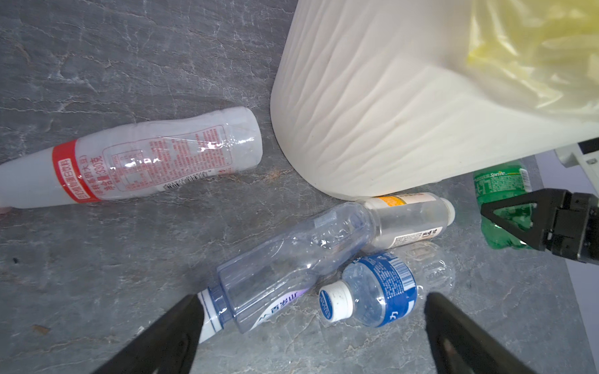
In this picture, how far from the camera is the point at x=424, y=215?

27 centimetres

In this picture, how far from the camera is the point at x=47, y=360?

17 centimetres

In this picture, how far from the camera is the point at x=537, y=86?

8 centimetres

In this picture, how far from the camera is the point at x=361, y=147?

18 centimetres

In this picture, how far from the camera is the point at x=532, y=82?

8 centimetres

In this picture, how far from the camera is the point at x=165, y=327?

8 centimetres

